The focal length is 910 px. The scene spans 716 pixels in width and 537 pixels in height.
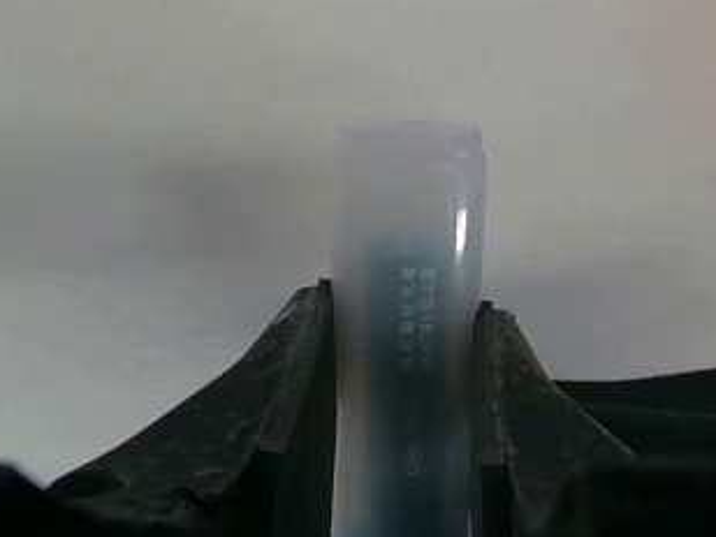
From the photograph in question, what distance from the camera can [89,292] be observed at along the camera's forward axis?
0.974 ft

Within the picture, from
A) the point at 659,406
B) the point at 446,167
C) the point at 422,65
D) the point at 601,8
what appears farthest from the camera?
the point at 601,8

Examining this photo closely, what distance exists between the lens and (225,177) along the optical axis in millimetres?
313

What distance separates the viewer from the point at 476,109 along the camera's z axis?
14.06 inches

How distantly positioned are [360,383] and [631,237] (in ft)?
0.94

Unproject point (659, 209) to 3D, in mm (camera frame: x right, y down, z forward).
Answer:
(140, -27, 411)

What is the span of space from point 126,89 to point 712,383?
20.5 cm

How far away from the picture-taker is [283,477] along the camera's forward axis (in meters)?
0.09

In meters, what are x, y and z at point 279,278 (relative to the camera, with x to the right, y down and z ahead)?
(-0.027, 0.003, 0.327)

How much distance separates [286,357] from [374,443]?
1.61 inches

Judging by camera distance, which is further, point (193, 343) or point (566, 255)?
point (566, 255)

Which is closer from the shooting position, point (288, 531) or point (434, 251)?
point (288, 531)

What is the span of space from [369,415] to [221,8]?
196mm

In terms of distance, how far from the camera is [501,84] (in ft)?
1.19

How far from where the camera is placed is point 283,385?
0.11m

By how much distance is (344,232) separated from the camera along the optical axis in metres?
0.14

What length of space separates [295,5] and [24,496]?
294 mm

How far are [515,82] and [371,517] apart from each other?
0.25m

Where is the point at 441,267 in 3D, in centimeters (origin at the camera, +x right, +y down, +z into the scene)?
(1.3, 0.0, 14.1)

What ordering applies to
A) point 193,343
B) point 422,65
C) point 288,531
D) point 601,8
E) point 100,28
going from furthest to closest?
point 601,8 → point 422,65 → point 193,343 → point 100,28 → point 288,531

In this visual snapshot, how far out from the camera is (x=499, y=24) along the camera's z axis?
1.175 feet

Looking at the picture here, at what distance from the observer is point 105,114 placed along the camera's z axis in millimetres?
292

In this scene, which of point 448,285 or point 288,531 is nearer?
point 288,531
